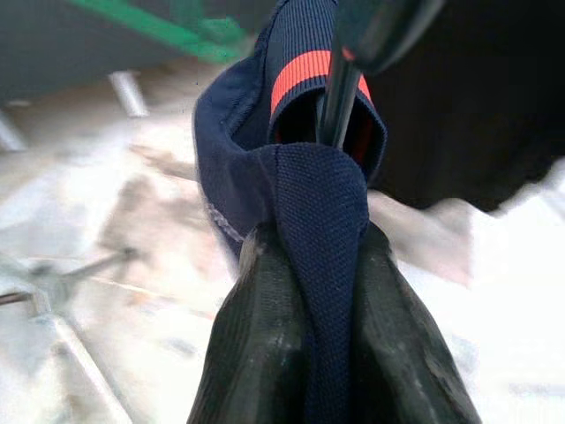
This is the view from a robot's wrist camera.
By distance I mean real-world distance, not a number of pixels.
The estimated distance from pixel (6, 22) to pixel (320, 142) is 98.9cm.
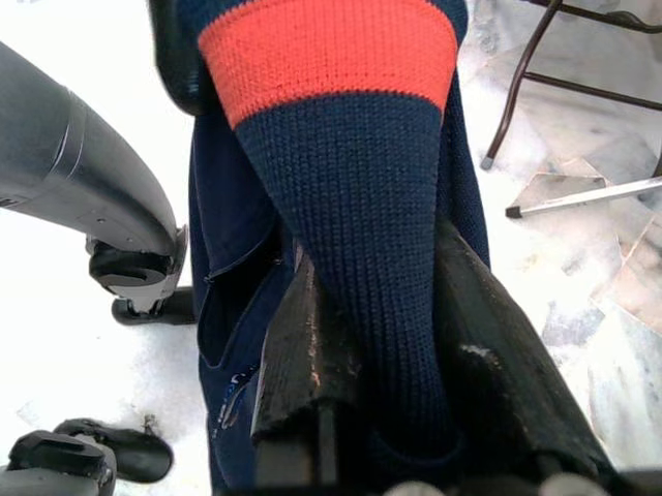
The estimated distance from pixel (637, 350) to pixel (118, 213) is 104.4cm.
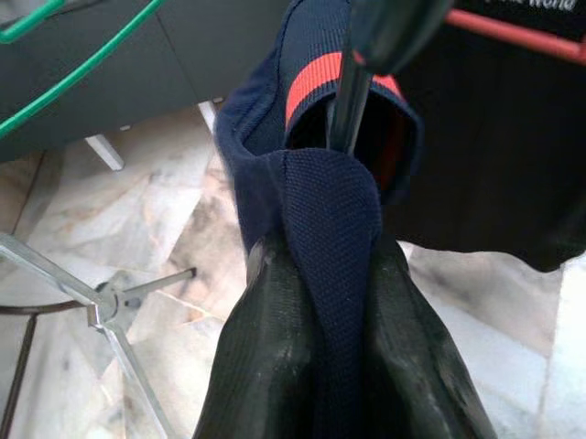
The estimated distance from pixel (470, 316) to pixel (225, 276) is 55.6cm.
